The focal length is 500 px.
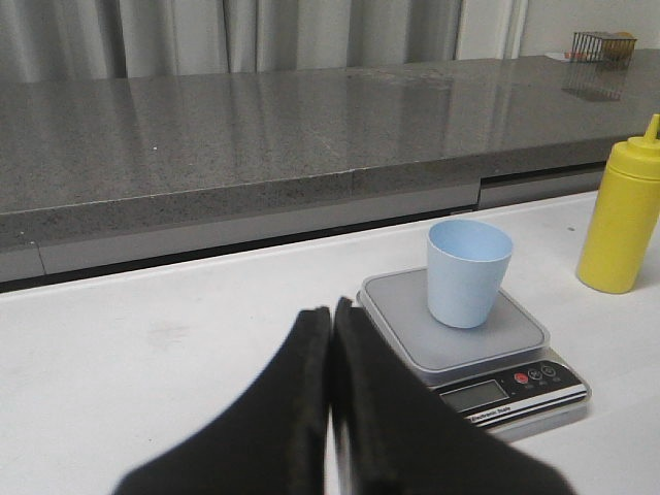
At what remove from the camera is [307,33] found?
1.22 metres

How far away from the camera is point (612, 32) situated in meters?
1.44

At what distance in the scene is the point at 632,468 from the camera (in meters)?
0.39

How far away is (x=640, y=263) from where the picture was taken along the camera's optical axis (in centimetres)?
57.0

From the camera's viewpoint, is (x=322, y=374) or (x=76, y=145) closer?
(x=322, y=374)

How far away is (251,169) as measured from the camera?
0.66 m

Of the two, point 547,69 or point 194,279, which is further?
point 547,69

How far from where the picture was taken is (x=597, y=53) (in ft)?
4.40

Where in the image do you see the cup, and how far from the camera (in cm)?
[469, 270], 42.9 cm

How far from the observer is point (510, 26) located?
4.309 feet

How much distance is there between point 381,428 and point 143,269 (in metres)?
0.60

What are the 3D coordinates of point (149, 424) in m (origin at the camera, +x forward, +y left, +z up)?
(0.420, 0.150, -0.164)

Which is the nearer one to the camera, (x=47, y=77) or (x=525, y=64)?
(x=47, y=77)

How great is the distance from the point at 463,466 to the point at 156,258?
0.61 m

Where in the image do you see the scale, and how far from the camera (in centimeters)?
[474,341], 46.1 centimeters

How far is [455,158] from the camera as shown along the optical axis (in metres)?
0.71

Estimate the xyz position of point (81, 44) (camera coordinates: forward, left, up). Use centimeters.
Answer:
(103.1, 50.3, 36.3)

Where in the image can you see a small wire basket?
[600, 46]

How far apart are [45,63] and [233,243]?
0.68 metres

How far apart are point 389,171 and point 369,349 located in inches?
23.33
